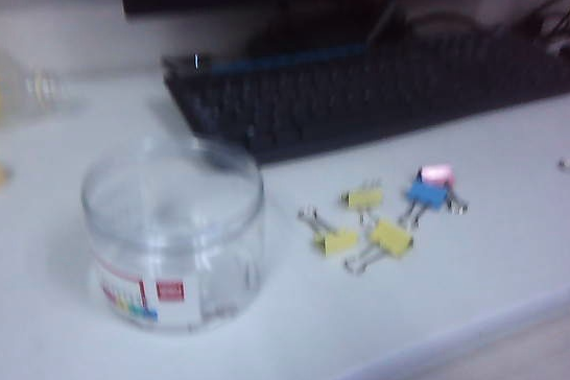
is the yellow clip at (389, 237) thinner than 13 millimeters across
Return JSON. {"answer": false}
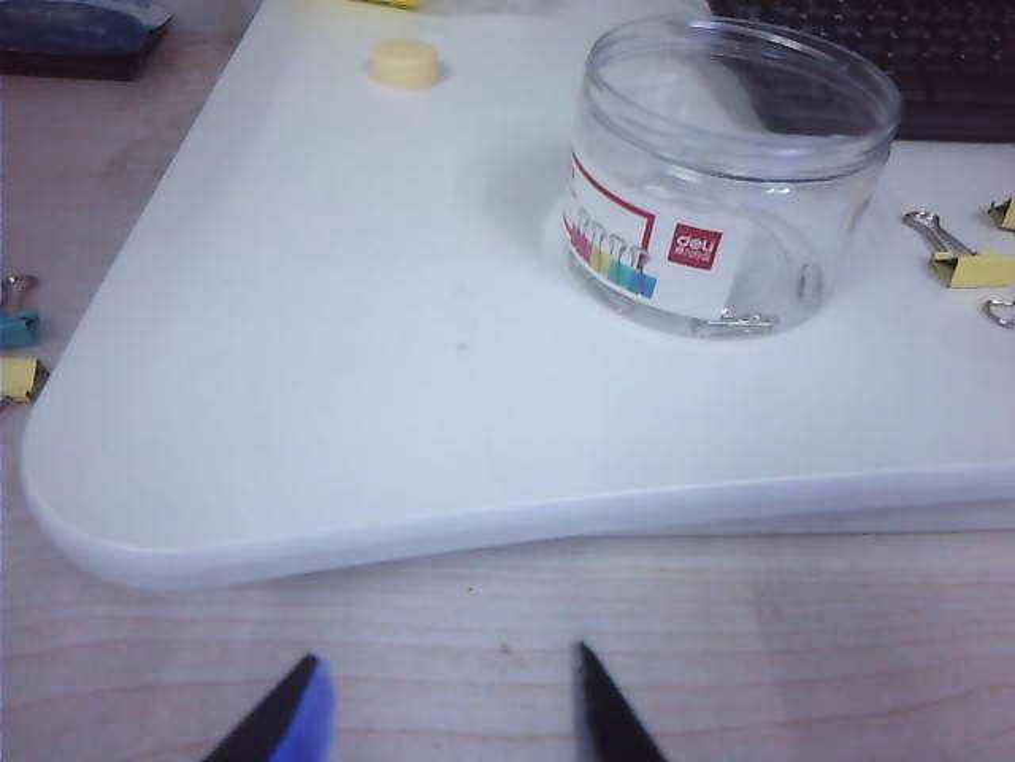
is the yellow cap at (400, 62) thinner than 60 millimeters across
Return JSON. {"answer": true}
